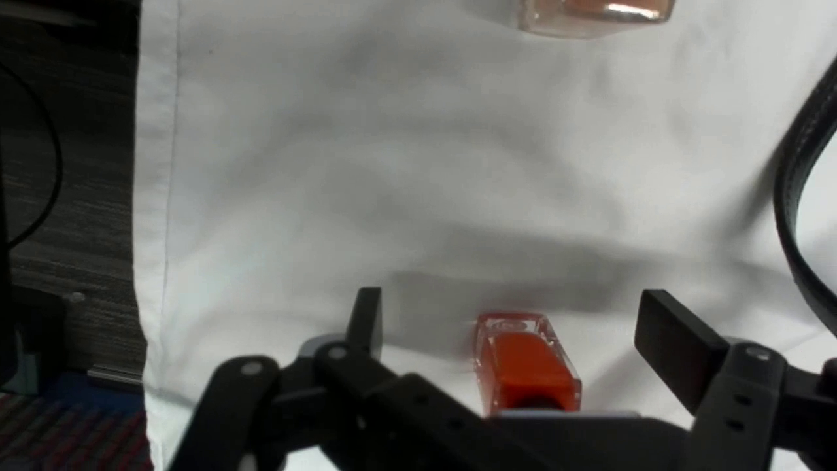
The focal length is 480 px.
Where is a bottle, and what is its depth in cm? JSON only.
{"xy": [527, 377], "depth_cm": 14.4}
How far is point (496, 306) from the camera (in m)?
0.179
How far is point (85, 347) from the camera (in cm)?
119.6
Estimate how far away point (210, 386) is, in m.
0.102
